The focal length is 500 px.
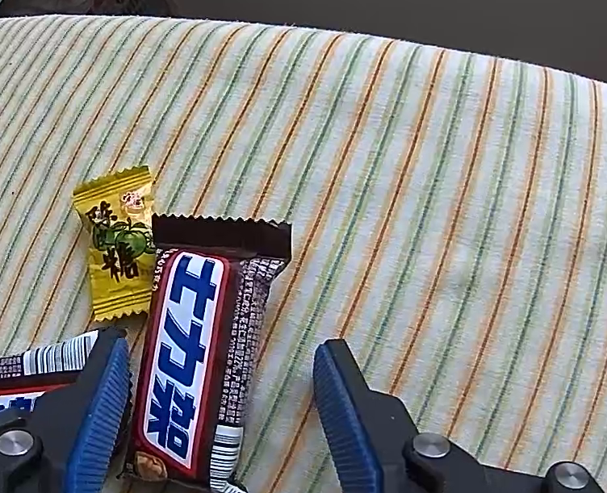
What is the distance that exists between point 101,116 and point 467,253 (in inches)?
5.35

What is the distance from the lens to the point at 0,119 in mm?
182

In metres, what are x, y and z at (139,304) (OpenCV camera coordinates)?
(-0.048, 0.018, 0.141)

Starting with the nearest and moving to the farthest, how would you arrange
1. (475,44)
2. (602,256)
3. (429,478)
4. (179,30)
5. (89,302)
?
1. (429,478)
2. (602,256)
3. (89,302)
4. (179,30)
5. (475,44)

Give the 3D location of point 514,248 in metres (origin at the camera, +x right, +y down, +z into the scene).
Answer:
(0.060, 0.001, 0.131)

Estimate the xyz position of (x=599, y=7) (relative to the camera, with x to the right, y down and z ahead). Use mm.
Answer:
(394, -289, 500)

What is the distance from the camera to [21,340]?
0.147m

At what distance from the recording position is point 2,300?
0.153m

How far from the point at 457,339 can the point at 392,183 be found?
0.048 m

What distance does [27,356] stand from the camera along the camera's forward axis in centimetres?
12.7

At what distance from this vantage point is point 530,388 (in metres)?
0.119

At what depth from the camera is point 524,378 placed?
120 millimetres

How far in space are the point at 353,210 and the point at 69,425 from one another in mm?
95

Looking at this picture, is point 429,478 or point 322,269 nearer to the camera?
point 429,478

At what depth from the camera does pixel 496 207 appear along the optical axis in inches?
5.34

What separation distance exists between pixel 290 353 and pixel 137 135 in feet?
0.304

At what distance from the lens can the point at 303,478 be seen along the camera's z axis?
0.121m

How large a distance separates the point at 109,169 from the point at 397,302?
106 millimetres

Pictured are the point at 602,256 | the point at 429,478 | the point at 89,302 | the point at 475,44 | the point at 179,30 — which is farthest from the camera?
the point at 475,44

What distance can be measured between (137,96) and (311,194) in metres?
0.078

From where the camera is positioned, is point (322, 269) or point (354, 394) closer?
point (354, 394)

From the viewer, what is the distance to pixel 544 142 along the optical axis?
139 mm

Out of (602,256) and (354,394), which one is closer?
(354,394)
